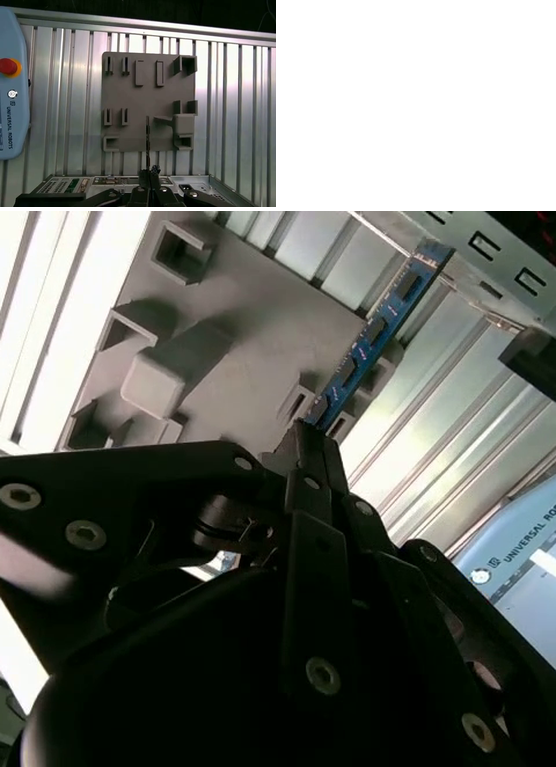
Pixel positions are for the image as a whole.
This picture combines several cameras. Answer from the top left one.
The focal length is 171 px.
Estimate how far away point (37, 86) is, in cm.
35.7
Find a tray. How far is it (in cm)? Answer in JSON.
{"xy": [146, 90], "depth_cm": 37.7}
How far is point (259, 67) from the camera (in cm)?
41.6
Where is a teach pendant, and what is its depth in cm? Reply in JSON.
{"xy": [13, 86], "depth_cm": 32.0}
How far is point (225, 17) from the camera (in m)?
1.256
